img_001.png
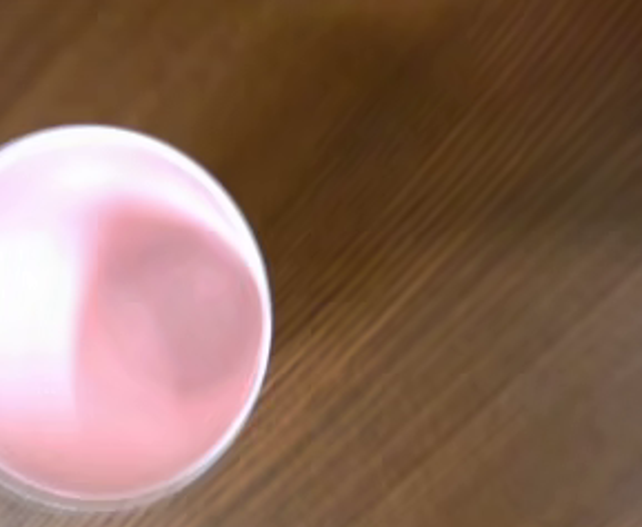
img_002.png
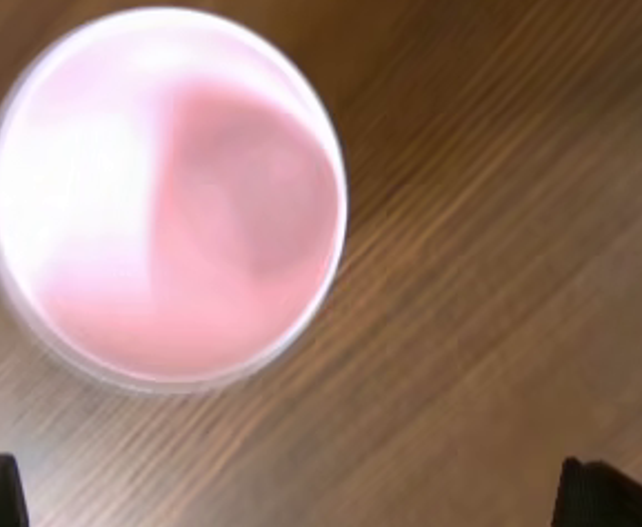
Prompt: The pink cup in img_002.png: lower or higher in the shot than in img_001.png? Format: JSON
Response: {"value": "higher"}

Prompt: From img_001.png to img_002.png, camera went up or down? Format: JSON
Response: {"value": "down"}

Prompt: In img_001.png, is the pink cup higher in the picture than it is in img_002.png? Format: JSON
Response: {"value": "no"}

